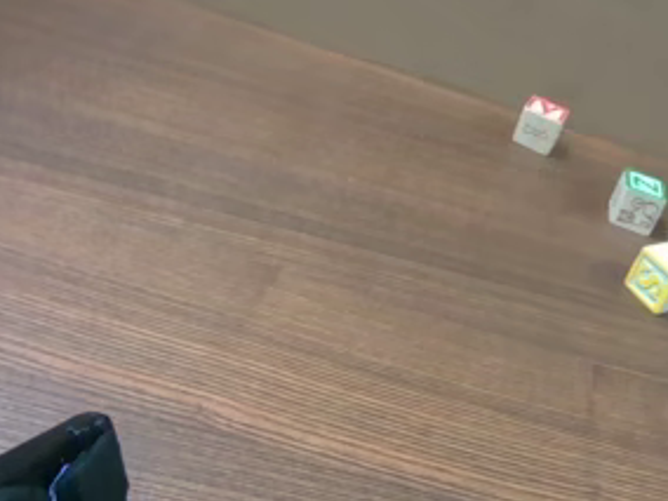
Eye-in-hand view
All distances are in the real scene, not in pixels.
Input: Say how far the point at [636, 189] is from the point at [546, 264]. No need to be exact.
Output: 9 cm.
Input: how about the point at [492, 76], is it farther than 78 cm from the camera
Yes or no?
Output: No.
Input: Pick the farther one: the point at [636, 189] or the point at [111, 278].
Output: The point at [636, 189].
